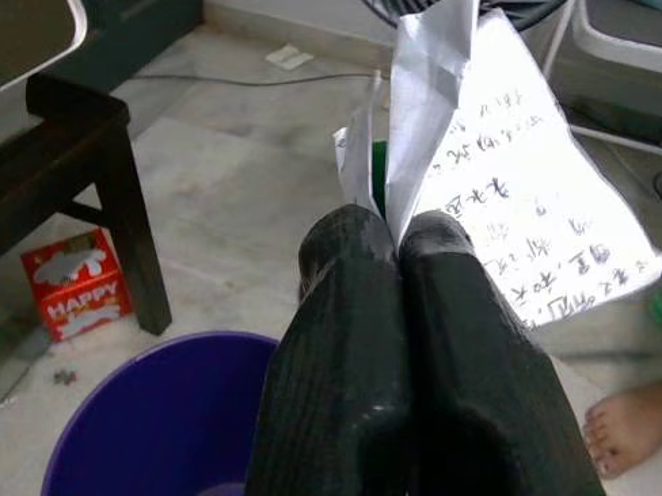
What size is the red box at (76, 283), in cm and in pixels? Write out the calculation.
Physical span ~ 14.8 cm
Edge pixels: (62, 240), (92, 328)
Span in pixels = sqrt((92 - 62)**2 + (328 - 240)**2) = 93 px
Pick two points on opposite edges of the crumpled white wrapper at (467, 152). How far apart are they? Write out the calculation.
Physical span ~ 6.7 cm
Edge pixels: (396, 45), (573, 313)
Span in pixels = sqrt((573 - 396)**2 + (313 - 45)**2) = 321 px
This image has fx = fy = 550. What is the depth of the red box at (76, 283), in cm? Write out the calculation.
Distance from the camera = focal length * physical span / span in pixels = 550 * 14.8 / 93 = 87.5 cm
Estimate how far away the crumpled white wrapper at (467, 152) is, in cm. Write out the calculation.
Distance from the camera = focal length * physical span / span in pixels = 550 * 6.7 / 321 = 11.5 cm
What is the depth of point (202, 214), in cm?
109.6
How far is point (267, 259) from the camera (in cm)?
103.3
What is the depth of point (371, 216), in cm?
8.7
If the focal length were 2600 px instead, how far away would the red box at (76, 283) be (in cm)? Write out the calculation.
Distance from the camera = focal length * physical span / span in pixels = 2600 * 14.8 / 93 = 413.8 cm
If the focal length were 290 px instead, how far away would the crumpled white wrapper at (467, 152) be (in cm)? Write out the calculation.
Distance from the camera = focal length * physical span / span in pixels = 290 * 6.7 / 321 = 6.1 cm
